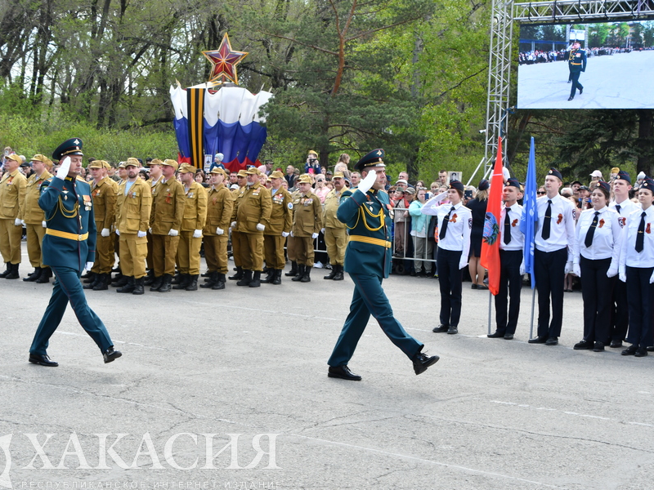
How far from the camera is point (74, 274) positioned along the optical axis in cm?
772

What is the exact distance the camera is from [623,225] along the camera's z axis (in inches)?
377

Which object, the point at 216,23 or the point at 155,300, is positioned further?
the point at 216,23

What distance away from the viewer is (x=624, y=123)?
2764 cm

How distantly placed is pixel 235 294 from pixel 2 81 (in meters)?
31.9

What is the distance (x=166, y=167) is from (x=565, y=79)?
15.2 meters

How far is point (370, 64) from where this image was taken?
88.9 feet

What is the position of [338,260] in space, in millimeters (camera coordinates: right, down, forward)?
(228, 292, 15649)

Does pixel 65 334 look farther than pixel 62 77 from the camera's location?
No

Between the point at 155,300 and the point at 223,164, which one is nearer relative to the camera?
the point at 155,300

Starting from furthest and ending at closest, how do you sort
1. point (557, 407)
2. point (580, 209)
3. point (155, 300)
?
point (580, 209)
point (155, 300)
point (557, 407)

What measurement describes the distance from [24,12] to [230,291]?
3193 cm

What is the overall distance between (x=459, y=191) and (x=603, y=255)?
210 centimetres

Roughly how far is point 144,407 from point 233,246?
29.1 feet

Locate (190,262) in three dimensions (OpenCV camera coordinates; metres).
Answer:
(-2.31, 0.30, 13.76)

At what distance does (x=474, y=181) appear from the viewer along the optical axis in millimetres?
33306

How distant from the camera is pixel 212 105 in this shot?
26.3m

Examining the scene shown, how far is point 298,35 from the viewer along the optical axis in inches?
1064

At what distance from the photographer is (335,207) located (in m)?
15.7

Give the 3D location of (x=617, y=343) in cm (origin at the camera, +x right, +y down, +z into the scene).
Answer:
(353, 119, 985)

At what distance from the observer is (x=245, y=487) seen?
4748 millimetres

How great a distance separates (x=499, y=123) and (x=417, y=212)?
32.1 ft

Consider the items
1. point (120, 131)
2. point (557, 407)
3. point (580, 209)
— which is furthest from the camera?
point (120, 131)
